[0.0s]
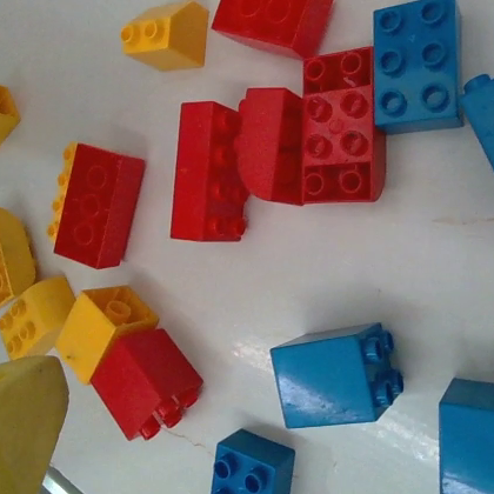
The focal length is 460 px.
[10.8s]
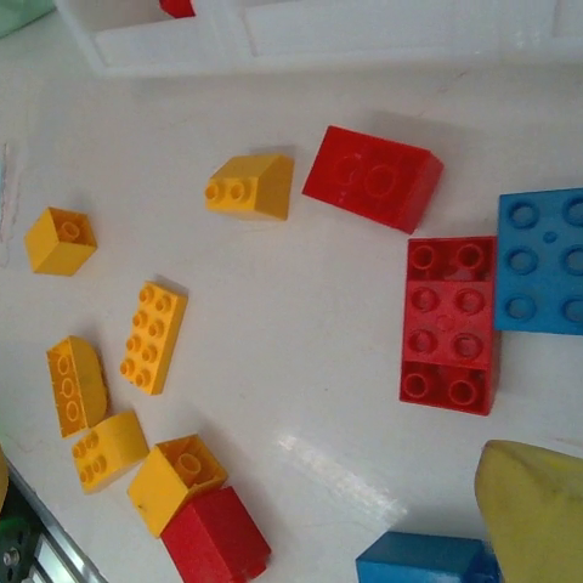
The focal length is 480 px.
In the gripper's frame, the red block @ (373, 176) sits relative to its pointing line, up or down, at 3 cm up.
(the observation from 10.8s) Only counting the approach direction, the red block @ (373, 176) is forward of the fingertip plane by 13 cm.
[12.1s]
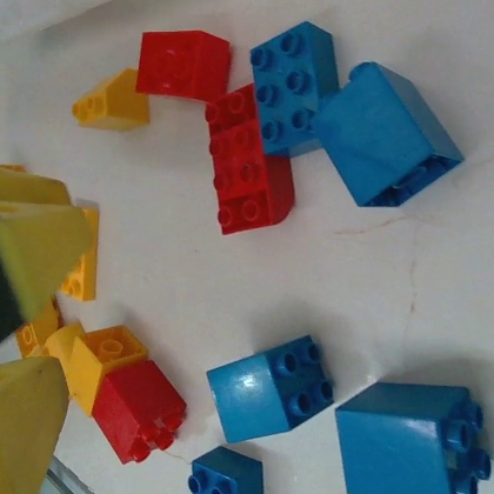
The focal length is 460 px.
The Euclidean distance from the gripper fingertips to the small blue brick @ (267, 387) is 10 cm.
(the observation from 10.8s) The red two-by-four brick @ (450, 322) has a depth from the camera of 17 cm.
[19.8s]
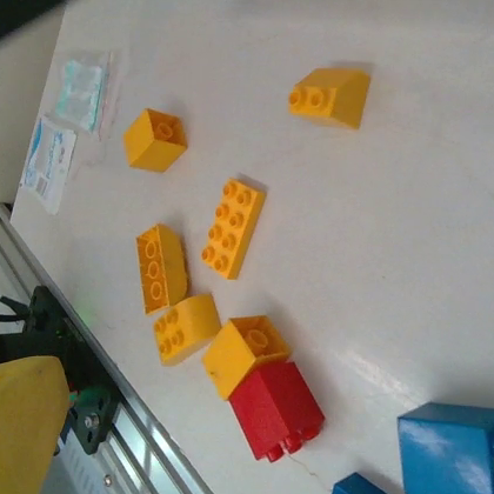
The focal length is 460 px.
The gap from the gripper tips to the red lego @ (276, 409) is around 17 cm.
